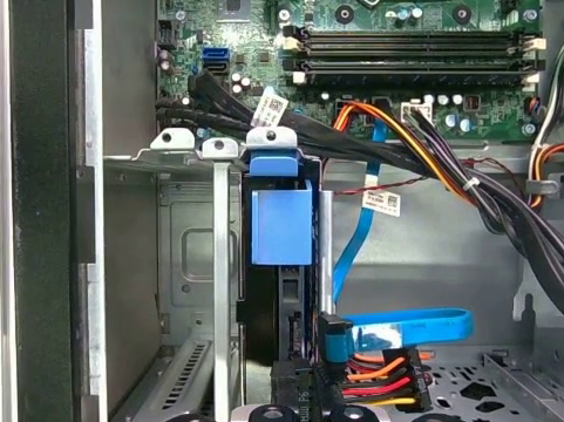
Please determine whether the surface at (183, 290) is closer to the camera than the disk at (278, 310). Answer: Nope
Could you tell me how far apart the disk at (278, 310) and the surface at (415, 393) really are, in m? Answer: Roughly 0.061 m.
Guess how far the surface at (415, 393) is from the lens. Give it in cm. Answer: The depth is 17.5 cm.
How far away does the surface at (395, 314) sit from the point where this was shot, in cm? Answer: I'd say 18.4 cm.
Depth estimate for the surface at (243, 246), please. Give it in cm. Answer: That's 16.8 cm.
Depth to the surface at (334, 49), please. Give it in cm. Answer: 29.3 cm, roughly.
